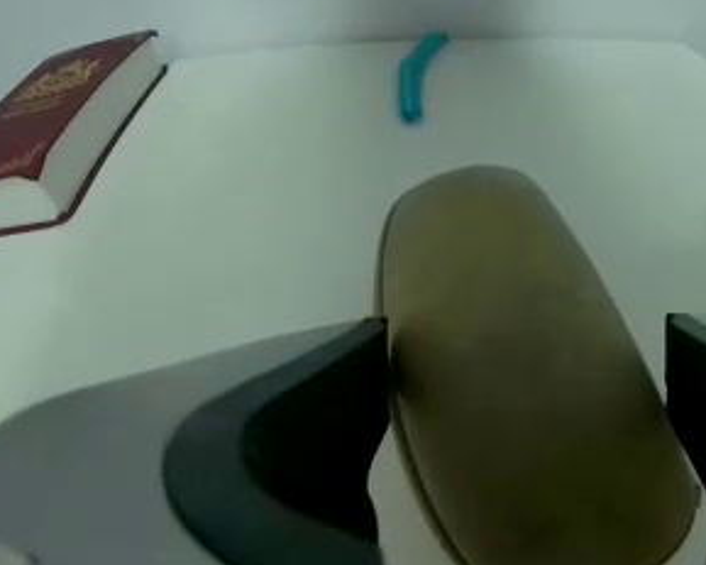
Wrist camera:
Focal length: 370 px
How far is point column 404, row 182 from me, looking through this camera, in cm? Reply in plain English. The depth of point column 404, row 182 is 21.5 centimeters.
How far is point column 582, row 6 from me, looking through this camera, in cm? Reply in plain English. The depth of point column 582, row 6 is 26.0 centimeters.
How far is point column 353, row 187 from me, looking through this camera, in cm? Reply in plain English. The depth of point column 353, row 187 is 22.1 centimeters.
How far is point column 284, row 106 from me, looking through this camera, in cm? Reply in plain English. The depth of point column 284, row 106 is 28.2 centimeters.
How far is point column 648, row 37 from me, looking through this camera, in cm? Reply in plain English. The depth of point column 648, row 37 is 26.8 centimeters.
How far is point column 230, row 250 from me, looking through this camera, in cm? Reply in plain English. The depth of point column 230, row 250 is 21.1 centimeters.
